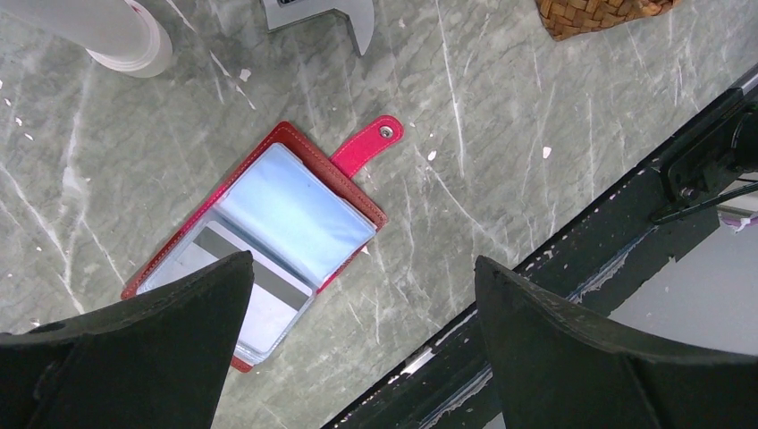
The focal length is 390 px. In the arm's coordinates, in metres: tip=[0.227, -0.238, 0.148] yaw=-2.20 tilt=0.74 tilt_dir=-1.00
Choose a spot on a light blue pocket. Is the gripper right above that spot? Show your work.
Light blue pocket: pixel (280, 205)
Going straight down, the gripper lands at: (313, 207)
Offset right in the picture ≈ -0.022 m
Offset up in the picture ≈ 0.003 m
Picture right, in the arm's axes = (cos(yaw), sin(yaw)) = (cos(-2.20), sin(-2.20)) = (-0.589, -0.808)
Picture up, in the arm's axes = (-sin(yaw), cos(yaw)) = (0.808, -0.589)
Move = offset right × picture right + offset up × picture up = -0.022 × (-0.589, -0.808) + 0.003 × (0.808, -0.589) = (0.015, 0.016) m
New position = tip + move = (0.227, -0.238) + (0.015, 0.016) = (0.242, -0.222) m
Length of the move = √(0.015² + 0.016²) = 0.022 m
Lined up (within 0.02 m)? 0.022 ≥ 0.02, so no
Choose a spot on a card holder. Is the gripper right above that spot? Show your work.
Card holder: pixel (308, 178)
Going straight down, the gripper lands at: (313, 207)
Offset right in the picture ≈ -0.004 m
Offset up in the picture ≈ 0.021 m
Picture right, in the arm's axes = (cos(yaw), sin(yaw)) = (cos(-2.20), sin(-2.20)) = (-0.589, -0.808)
Picture up, in the arm's axes = (-sin(yaw), cos(yaw)) = (0.808, -0.589)
Move = offset right × picture right + offset up × picture up = -0.004 × (-0.589, -0.808) + 0.021 × (0.808, -0.589) = (0.019, -0.009) m
New position = tip + move = (0.227, -0.238) + (0.019, -0.009) = (0.246, -0.247) m
Length of the move = √(0.019² + (-0.009)²) = 0.021 m
Lined up (within 0.02 m)? 0.021 ≥ 0.02, so no
